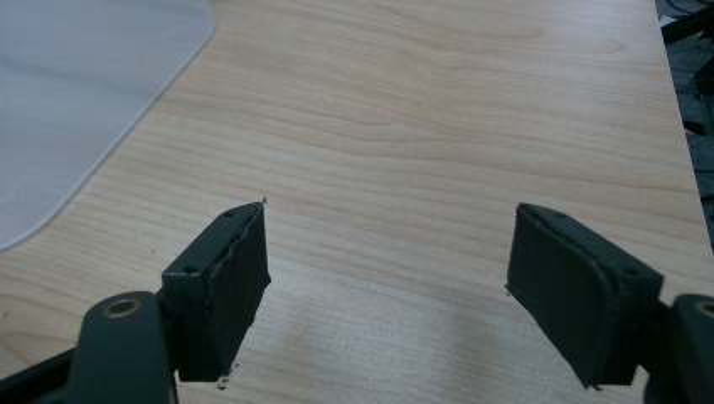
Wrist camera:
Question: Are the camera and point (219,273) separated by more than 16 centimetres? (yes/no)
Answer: No.

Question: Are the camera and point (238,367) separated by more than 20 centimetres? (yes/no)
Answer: No.

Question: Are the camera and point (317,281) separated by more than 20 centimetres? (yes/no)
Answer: No.

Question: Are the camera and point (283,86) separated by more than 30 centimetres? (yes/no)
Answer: No.

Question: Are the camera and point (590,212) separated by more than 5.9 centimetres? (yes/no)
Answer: Yes.

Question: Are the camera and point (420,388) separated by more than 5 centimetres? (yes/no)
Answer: Yes.

